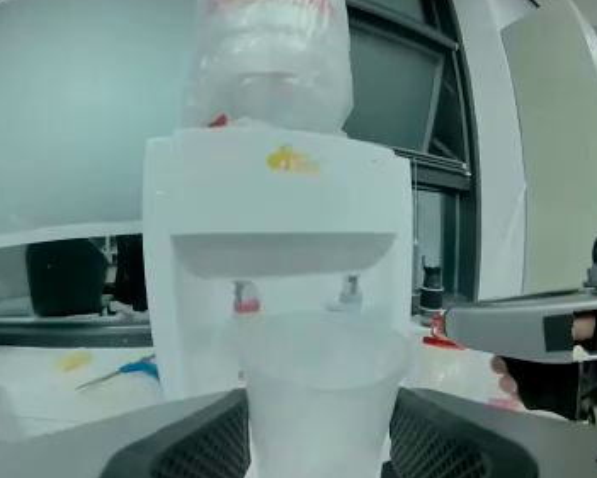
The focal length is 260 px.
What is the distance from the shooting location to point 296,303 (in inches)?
11.53

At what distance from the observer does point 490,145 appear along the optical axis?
1060mm

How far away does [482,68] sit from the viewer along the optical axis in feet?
3.452

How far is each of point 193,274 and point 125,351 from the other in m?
0.758

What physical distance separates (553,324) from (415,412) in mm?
91

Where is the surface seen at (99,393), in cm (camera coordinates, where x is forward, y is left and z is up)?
(46.5, 47.9, -35.1)

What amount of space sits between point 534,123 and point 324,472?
140.7 centimetres

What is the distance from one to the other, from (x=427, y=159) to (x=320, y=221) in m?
1.060

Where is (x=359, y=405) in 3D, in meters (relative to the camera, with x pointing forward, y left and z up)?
(0.062, -0.017, -0.047)

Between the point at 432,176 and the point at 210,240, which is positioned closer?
the point at 210,240

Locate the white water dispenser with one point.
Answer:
(271, 244)

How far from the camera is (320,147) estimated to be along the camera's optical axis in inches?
10.42

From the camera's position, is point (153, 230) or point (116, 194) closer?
point (153, 230)

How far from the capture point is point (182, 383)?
232 mm

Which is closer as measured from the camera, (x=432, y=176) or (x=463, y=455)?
(x=463, y=455)

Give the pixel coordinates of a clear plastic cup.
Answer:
(307, 455)

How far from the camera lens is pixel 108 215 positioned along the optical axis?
82.7cm

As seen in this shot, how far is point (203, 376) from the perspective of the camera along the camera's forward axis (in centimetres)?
24.7

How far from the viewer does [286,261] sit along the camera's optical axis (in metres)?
0.283
